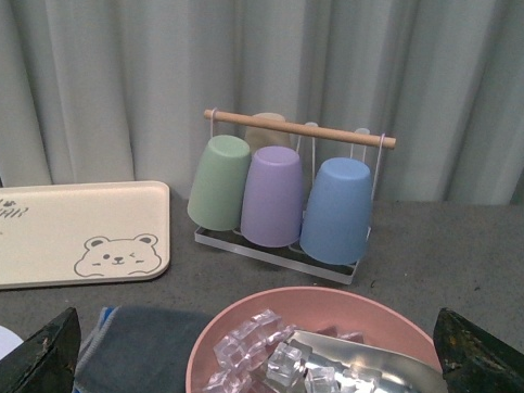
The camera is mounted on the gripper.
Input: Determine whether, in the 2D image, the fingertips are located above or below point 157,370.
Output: The fingertips appear above point 157,370 in the 2D image.
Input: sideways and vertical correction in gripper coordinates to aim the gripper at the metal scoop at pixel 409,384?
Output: Go 0.132 meters right and 0.184 meters down.
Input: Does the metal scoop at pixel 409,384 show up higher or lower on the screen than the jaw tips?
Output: In the image, the metal scoop at pixel 409,384 appears lower than the jaw tips.
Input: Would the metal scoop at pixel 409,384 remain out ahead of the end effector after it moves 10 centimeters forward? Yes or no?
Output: yes
